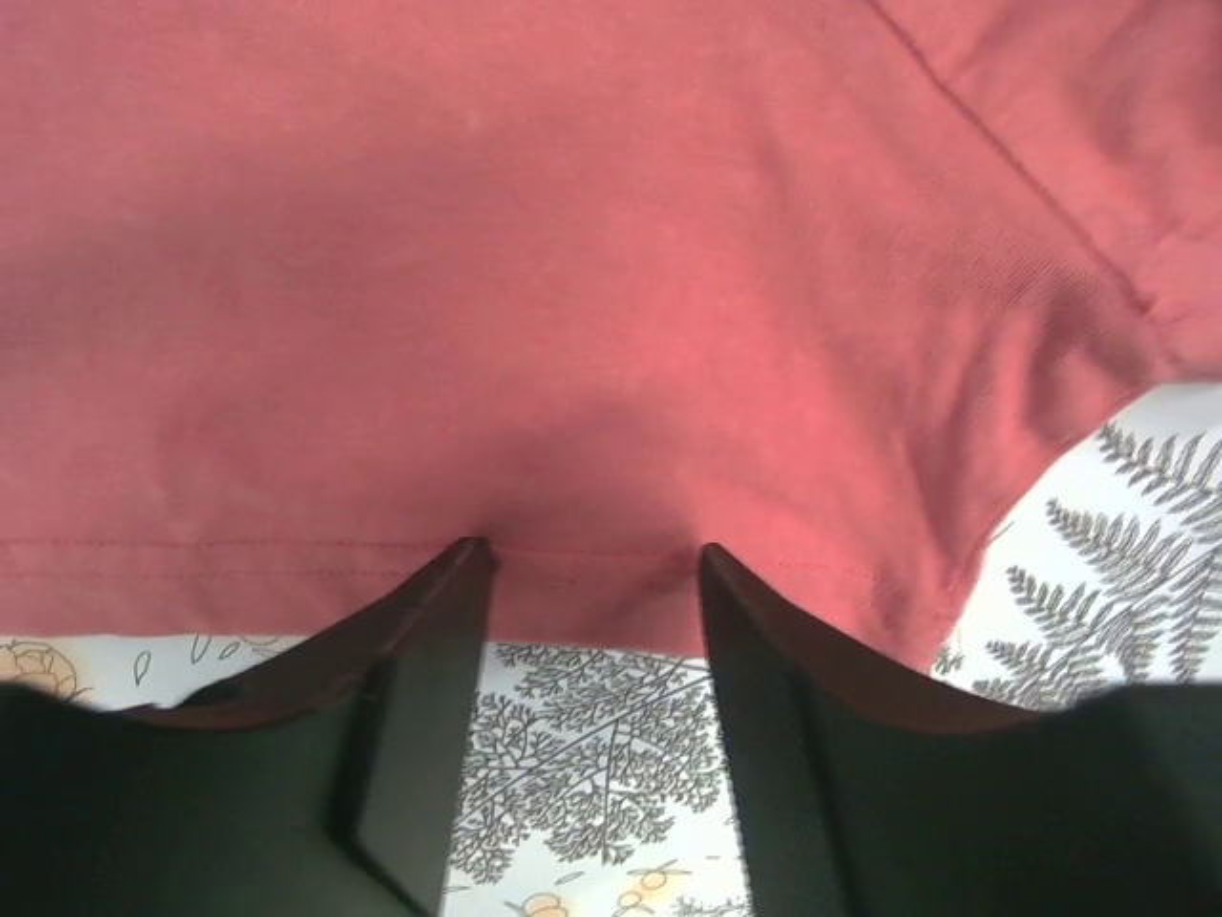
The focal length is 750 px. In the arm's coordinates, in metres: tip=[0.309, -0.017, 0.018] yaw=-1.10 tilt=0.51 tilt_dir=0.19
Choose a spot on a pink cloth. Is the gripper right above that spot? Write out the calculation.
Pink cloth: at (596, 285)
Going straight down, the gripper lands at: (587, 550)
Offset right in the picture ≈ 0.002 m
Offset up in the picture ≈ 0.053 m
Picture right, in the arm's axes = (cos(yaw), sin(yaw)) = (cos(-1.10), sin(-1.10)) = (0.454, -0.891)
Picture up, in the arm's axes = (-sin(yaw), cos(yaw)) = (0.891, 0.454)
Move = offset right × picture right + offset up × picture up = 0.002 × (0.454, -0.891) + 0.053 × (0.891, 0.454) = (0.048, 0.022) m
Target = tip + move = (0.309, -0.017) + (0.048, 0.022) = (0.357, 0.005) m
Distance to move = √(0.048² + 0.022²) = 0.053 m
Lined up (within 0.02 m)? 0.053 ≥ 0.02, so no
